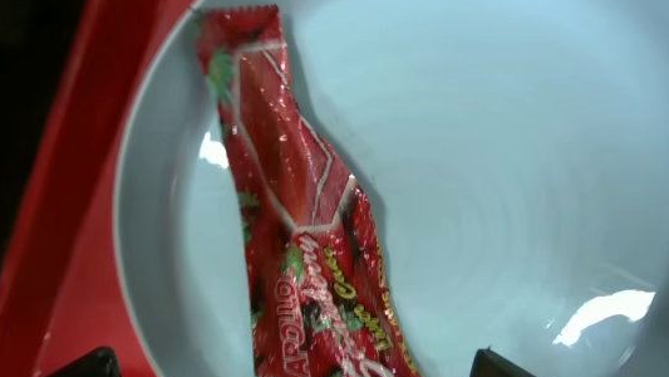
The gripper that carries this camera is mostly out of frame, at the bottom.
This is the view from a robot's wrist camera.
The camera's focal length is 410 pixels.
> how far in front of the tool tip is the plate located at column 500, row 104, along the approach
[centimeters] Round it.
About 5 cm along the axis.
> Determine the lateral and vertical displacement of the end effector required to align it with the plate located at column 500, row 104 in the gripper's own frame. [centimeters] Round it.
Move the gripper 6 cm to the right and 5 cm up.
